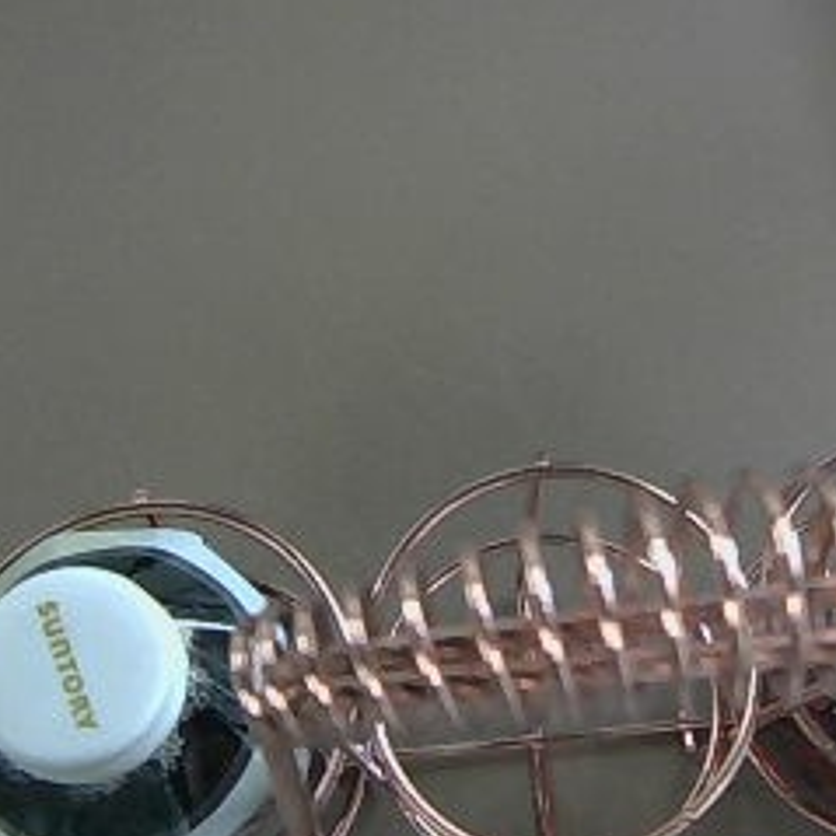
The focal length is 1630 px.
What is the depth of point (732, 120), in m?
0.540
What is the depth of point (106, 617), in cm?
24.0
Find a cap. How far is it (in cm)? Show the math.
Position in the image: (78, 669)
Opposite edges: (0, 600), (151, 751)
Apparent span = √((151 - 0)² + (751 - 600)²) = 214 px
Real span ≈ 3.1 cm
Depth = focal length · real span / apparent span = 1630 · 3.1 / 214 = 23.6 cm
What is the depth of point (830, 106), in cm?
54.5
